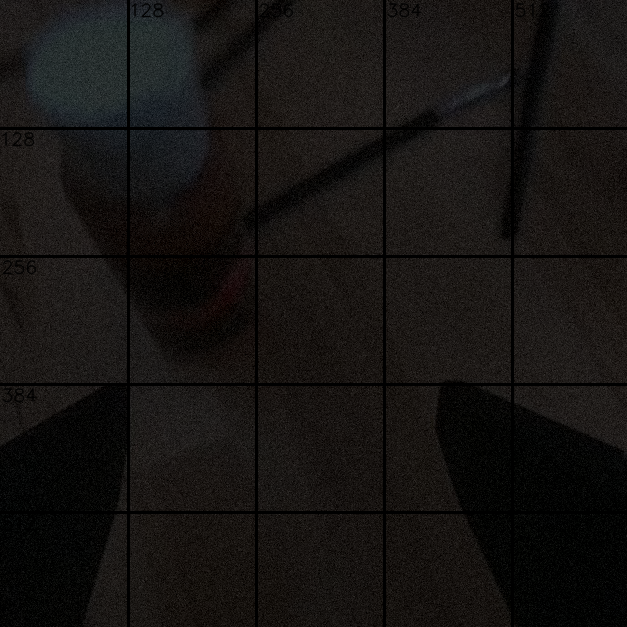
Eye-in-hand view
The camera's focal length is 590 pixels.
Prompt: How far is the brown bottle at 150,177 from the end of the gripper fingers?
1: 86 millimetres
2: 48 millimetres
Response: 2

